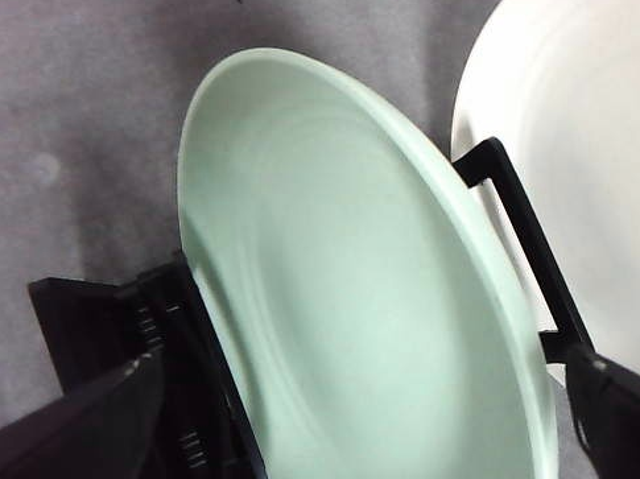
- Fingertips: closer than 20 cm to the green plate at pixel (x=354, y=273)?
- yes
